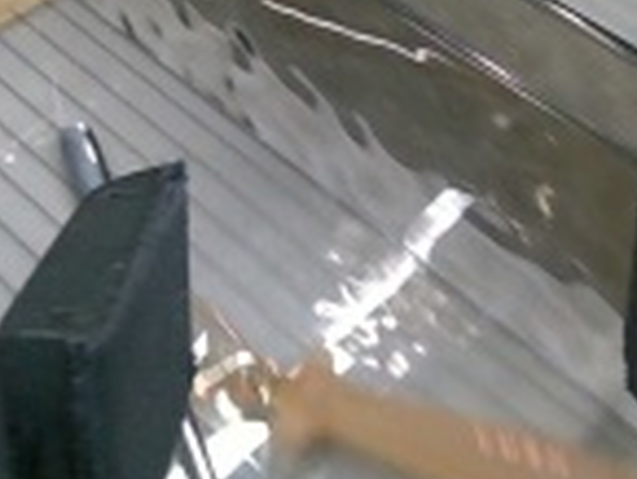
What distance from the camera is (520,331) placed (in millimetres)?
240

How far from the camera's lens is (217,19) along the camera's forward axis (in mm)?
258

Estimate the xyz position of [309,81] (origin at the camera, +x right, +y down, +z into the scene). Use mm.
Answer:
(-2, -42, 248)

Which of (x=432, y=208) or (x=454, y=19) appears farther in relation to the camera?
(x=432, y=208)

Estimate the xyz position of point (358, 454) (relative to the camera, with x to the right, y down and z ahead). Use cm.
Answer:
(0.9, 4.9, 22.0)

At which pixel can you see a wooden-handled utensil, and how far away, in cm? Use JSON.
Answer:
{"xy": [454, 450], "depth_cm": 22.3}

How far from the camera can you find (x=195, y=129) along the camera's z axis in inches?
10.65

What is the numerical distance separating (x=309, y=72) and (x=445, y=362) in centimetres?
8.1

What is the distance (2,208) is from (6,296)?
0.03 m

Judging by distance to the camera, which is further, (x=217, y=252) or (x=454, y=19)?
(x=217, y=252)

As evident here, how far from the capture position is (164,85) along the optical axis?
279 mm

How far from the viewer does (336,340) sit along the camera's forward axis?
236 millimetres

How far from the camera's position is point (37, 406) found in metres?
0.07

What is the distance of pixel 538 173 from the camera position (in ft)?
0.68

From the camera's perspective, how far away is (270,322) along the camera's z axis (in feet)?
0.78

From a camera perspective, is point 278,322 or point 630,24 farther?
point 630,24

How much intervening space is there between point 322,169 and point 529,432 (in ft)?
0.29

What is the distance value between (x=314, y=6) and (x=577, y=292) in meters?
0.09
